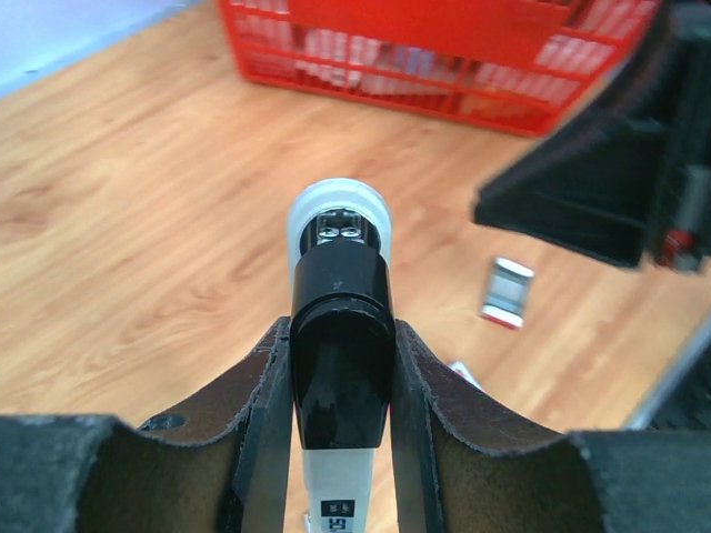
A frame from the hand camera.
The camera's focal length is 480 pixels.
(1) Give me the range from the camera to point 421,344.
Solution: ~4.7 inches
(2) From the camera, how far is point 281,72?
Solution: ~21.9 inches
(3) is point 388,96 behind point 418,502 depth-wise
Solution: yes
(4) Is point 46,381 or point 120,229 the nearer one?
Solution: point 46,381
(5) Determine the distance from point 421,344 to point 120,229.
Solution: ~17.8 inches
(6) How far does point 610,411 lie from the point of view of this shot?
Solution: ~18.4 inches
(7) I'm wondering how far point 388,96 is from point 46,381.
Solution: ~18.0 inches
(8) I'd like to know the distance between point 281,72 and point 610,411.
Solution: ~19.8 inches
